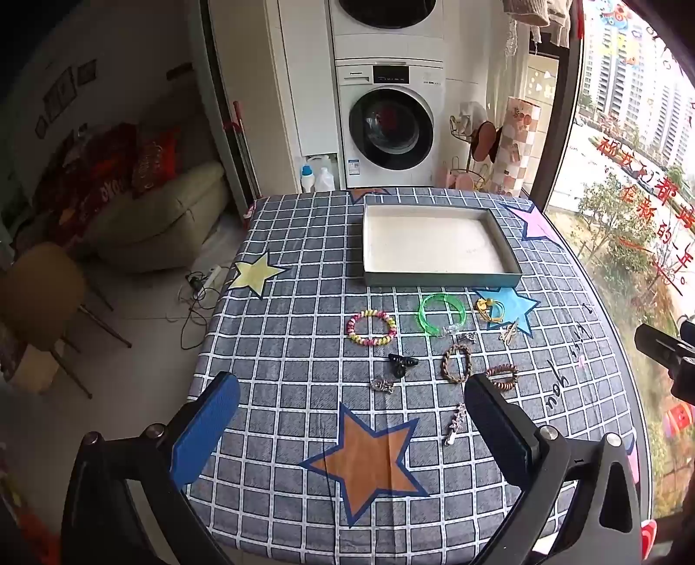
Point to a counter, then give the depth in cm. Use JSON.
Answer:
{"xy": [278, 434], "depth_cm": 31.0}

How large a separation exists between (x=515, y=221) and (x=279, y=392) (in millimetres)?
631

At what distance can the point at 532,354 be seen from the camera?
346 millimetres

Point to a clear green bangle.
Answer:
[441, 313]

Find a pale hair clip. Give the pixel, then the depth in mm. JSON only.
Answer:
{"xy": [508, 332], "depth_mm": 376}

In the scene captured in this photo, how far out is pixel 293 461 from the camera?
288mm

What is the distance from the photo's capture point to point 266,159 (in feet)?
3.81

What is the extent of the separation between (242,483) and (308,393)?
0.16 meters

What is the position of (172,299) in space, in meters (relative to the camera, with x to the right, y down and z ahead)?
(-0.948, 0.011, 1.202)

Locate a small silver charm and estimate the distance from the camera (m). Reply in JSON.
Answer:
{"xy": [382, 385], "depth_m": 0.344}

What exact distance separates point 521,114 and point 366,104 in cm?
79.4

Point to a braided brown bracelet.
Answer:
[456,362]

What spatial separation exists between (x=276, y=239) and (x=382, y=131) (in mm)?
1116

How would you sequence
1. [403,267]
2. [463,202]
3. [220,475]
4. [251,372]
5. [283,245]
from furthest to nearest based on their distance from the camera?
1. [463,202]
2. [283,245]
3. [403,267]
4. [251,372]
5. [220,475]

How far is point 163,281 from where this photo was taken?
1.29m

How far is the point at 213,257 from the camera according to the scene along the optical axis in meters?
1.38

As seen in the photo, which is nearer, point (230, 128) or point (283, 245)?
point (283, 245)

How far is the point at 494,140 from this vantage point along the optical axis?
3.441ft

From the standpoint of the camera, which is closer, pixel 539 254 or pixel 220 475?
pixel 220 475

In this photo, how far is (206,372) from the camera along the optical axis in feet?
1.21

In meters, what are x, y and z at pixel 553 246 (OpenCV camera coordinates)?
(0.483, -0.121, 0.498)

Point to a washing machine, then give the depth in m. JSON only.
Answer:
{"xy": [390, 126], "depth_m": 1.224}

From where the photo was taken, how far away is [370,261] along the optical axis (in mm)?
490
